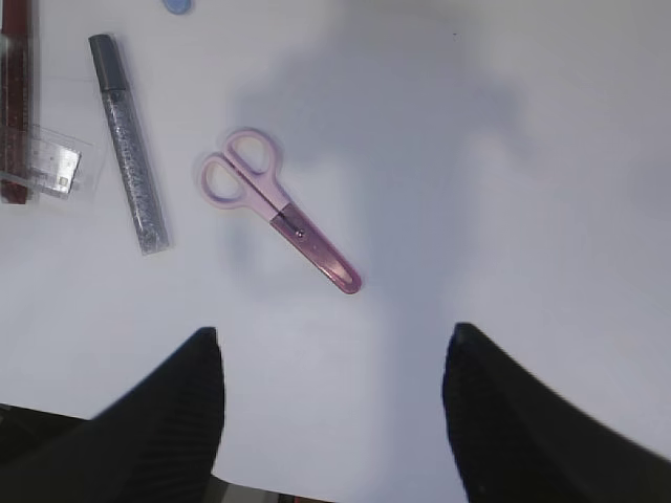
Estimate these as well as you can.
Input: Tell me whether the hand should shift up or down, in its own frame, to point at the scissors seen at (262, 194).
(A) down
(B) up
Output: A
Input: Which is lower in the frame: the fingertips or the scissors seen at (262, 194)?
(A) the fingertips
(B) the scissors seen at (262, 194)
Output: A
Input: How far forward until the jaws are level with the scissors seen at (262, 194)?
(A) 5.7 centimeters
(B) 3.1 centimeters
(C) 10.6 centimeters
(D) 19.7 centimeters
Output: D
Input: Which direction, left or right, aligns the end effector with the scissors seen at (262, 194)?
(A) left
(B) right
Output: A
